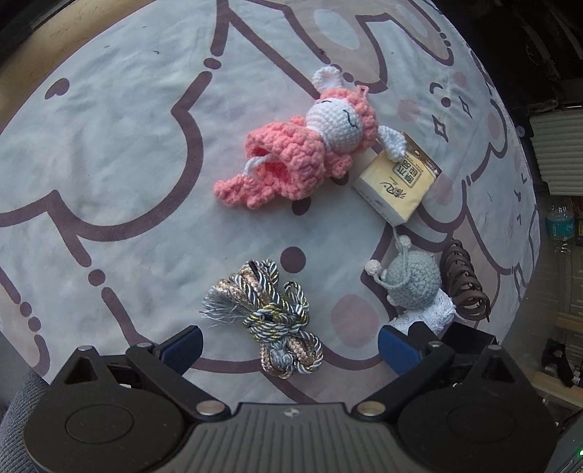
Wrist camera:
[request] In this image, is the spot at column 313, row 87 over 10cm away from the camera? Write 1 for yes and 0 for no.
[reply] 1
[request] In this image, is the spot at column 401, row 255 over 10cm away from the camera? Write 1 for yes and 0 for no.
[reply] 1
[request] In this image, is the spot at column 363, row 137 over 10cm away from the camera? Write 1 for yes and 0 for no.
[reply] 1
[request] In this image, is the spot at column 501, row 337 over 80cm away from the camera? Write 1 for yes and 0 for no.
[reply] 0
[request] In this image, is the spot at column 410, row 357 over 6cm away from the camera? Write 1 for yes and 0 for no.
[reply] 1
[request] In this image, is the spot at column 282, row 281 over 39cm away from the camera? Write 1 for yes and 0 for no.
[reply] 0
